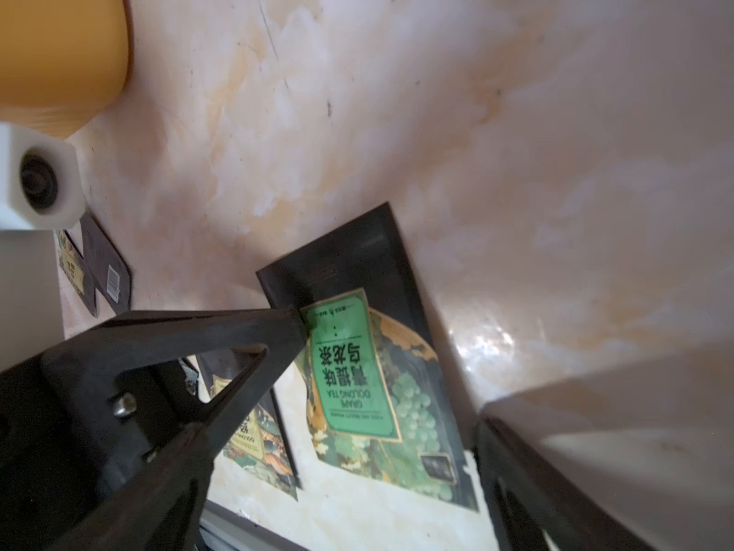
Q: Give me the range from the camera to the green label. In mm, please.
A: 125
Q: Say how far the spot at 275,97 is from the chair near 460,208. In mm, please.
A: no chair in this image
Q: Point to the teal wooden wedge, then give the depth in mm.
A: not in view
